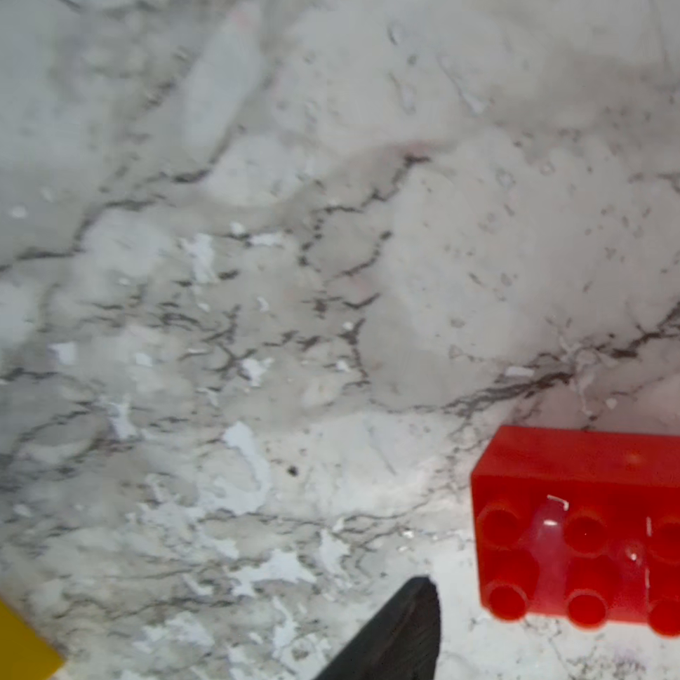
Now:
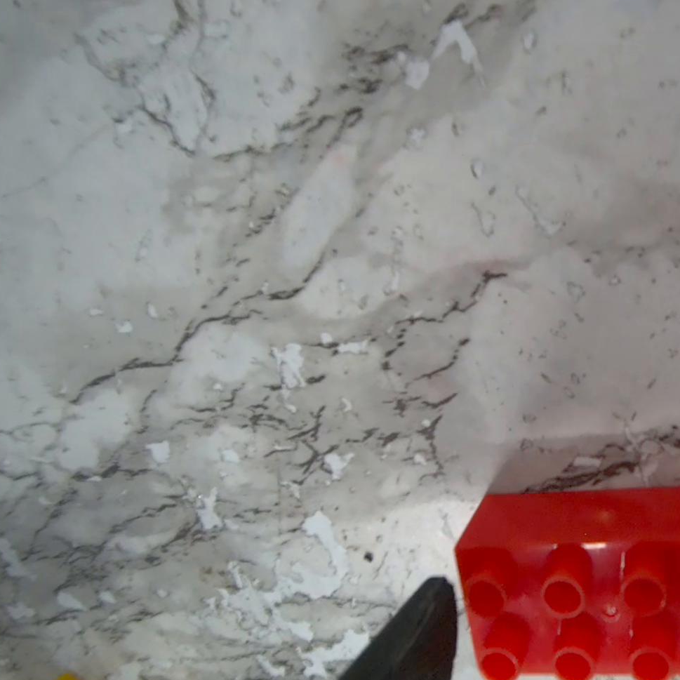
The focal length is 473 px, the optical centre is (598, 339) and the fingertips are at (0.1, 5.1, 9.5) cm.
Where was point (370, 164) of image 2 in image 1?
[277, 25]
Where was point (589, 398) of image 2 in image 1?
[521, 302]
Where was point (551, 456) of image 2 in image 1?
[481, 365]
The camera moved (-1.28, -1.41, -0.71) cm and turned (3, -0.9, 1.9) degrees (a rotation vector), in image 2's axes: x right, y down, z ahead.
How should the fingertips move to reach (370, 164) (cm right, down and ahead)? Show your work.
Same point in image 1: (277, 25)
Lens distortion: small
Corrected for the turn = (277, 25) rotated by (-3, 0.9, -1.9) degrees = (288, 73)
Parallax in y = 73 - 164 = -91 px
Pixels from centre = 73 - 339 = -266 px
Depth = (focal length * move down - pixels from centre * move ahead) / parallax = (473 * (-1.41) - (-266) * (-0.71)) / (-91) = (-666.93 - 188.86) / (-91) = -855.79 / (-91) = 9.4 cm
Right of the camera ≈ -4.6 cm
Down from the camera ≈ -3.3 cm
Offset = (right, down, depth) - fingertips = (-4.6, -3.3, 9.4) - (0.1, 5.1, 9.5) = (-4.7, -8.4, -0.1) cm
Between the fingers? no
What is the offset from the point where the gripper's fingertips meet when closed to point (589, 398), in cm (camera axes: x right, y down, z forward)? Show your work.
Same point in image 1: (521, 302)
Lens distortion: small, but non-square pixels can throw off triangulation
Estimated depth ≈ 10.7 cm
Right of the camera = (x - centre x) * depth / focal length = (589 - 598) * 10.7 / 473 = -0.2 cm
Down from the camera = (y - centre y) * depth / focal length = (398 - 339) * 10.7 / 473 = 1.3 cm
Offset = (right, down, depth) - fingertips = (-0.2, 1.3, 10.7) - (0.1, 5.1, 9.5) = (-0.3, -3.8, 1.2) cm
Between the fingers? no
